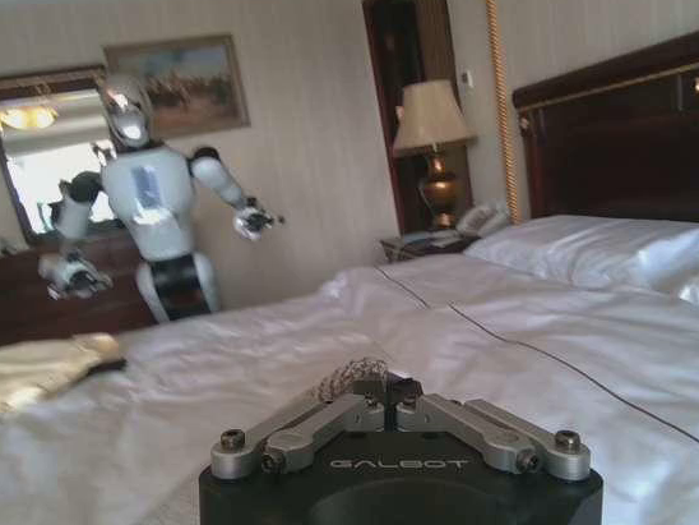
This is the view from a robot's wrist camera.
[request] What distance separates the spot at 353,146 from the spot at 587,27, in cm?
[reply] 215.2cm
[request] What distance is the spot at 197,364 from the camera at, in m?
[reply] 1.254m
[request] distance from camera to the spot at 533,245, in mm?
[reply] 1598mm
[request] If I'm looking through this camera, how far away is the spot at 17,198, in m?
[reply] 3.111m
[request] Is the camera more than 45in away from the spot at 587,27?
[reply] yes
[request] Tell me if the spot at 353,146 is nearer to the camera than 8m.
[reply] yes
